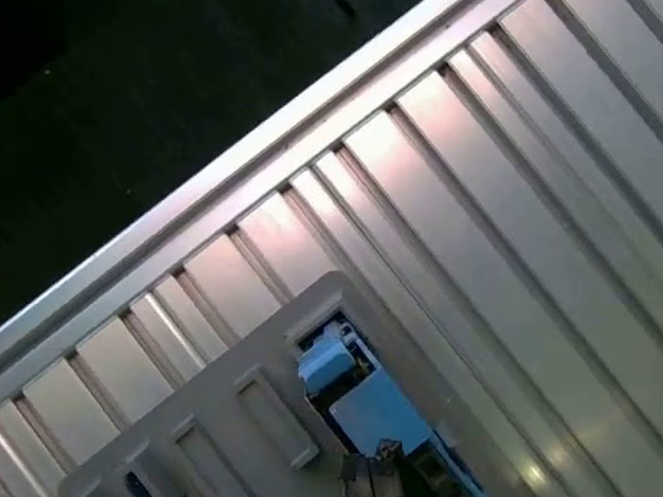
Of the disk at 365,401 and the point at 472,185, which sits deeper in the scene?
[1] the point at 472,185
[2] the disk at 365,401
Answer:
[1] the point at 472,185
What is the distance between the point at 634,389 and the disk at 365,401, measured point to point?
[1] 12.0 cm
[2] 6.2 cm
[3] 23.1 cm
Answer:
[3] 23.1 cm
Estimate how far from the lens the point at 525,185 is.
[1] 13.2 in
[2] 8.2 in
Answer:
[1] 13.2 in
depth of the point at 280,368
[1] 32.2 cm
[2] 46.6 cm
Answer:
[1] 32.2 cm
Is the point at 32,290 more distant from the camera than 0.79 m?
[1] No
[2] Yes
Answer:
[2] Yes
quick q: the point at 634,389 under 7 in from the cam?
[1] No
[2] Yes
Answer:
[1] No
